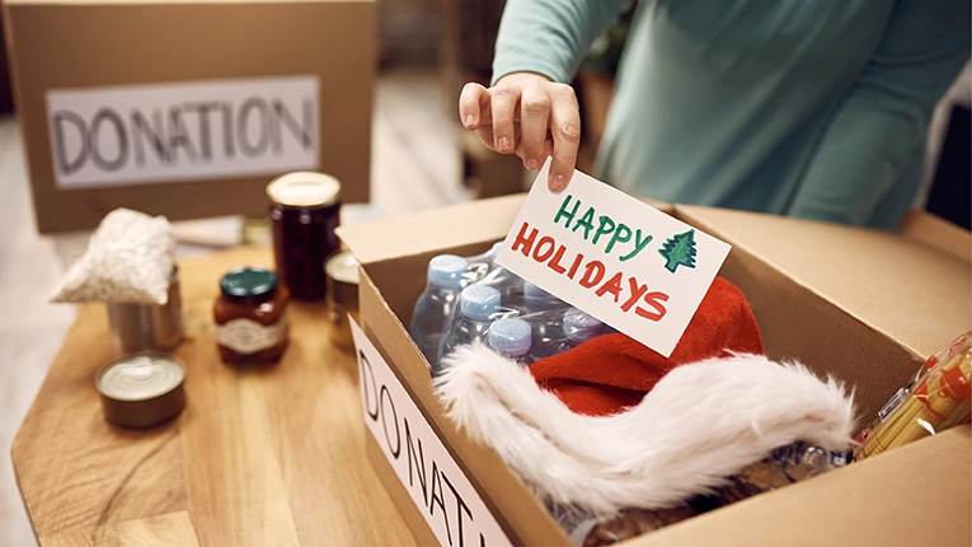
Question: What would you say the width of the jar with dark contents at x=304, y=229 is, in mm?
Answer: 61

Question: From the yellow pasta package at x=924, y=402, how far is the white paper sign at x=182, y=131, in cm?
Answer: 84.2

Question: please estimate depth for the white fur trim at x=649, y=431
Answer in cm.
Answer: 65.5

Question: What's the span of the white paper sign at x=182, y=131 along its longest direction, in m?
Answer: 0.297

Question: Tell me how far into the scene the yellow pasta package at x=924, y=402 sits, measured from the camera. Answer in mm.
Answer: 707

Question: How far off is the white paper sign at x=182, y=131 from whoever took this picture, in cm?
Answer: 121.9

